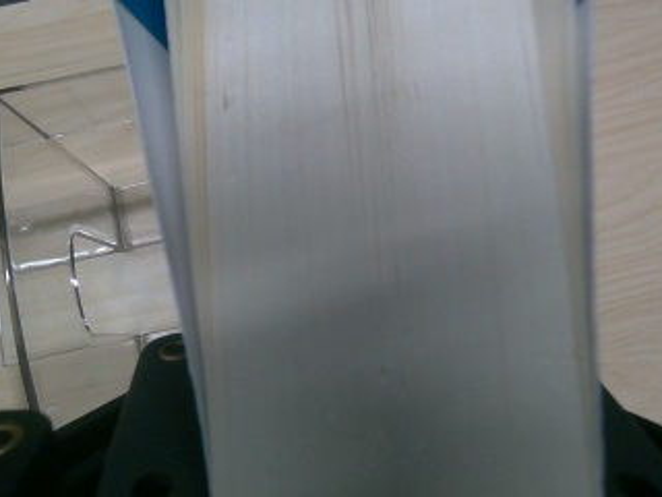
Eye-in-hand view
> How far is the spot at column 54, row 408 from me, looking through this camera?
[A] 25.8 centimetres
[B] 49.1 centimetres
A
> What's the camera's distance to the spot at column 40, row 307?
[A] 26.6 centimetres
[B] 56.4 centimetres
A
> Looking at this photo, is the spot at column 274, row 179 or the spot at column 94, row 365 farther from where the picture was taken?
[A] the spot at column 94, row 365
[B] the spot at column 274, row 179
A
